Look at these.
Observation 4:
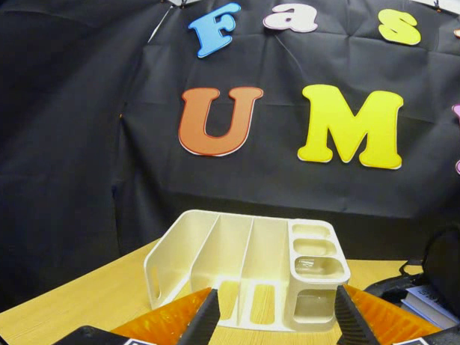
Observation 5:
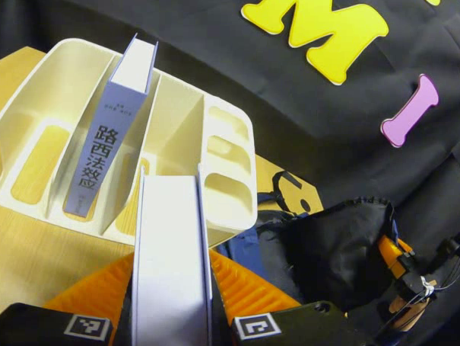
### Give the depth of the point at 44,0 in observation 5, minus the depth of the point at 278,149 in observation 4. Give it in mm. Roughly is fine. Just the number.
-431

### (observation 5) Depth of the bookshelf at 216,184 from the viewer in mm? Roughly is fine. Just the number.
333

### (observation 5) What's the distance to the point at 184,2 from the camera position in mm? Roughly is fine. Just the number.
399

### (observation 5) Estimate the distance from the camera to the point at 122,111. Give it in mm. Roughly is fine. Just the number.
171

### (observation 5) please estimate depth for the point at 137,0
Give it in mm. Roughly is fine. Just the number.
373

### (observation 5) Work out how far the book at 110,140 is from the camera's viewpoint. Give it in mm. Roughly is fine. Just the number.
192

